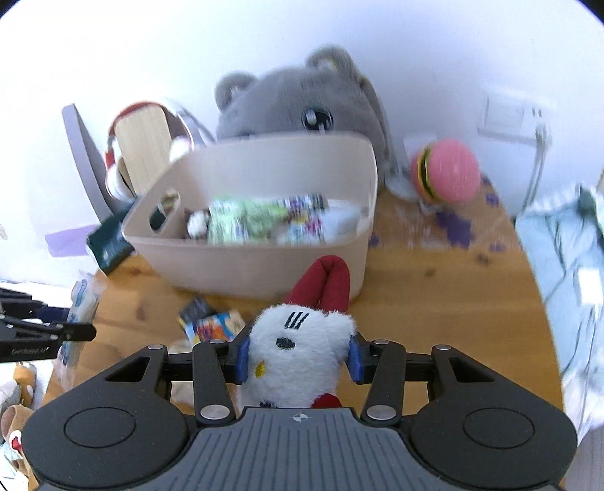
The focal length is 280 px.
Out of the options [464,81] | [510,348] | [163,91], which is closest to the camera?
[510,348]

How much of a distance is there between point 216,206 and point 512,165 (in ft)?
1.822

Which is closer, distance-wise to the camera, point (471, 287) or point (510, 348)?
point (510, 348)

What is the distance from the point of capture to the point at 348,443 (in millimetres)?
48

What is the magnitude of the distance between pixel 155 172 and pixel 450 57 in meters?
0.567

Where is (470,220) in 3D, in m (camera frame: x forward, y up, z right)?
(0.378, 0.069, 0.269)

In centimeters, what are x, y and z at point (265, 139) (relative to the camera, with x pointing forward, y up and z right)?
(38.3, 18.2, -4.8)

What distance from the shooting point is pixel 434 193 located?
0.337 meters

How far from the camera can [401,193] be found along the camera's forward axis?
435mm

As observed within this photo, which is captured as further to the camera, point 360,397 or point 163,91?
point 163,91

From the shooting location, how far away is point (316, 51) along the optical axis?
0.329 metres

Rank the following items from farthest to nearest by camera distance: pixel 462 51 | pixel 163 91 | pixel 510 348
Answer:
pixel 163 91
pixel 462 51
pixel 510 348

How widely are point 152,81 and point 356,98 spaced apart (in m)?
0.366

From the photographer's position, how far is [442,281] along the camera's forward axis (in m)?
0.325

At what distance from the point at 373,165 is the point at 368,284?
0.144 m

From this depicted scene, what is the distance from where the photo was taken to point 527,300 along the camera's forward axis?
27.9cm

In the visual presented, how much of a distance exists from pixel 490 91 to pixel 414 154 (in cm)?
20.0

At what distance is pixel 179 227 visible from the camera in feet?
1.365

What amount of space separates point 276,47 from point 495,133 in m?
0.404

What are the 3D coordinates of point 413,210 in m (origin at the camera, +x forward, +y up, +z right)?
(0.410, 0.085, 0.180)

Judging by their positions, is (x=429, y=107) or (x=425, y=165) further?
(x=429, y=107)

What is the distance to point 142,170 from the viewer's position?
1.605 ft

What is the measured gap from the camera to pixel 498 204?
38.9 centimetres
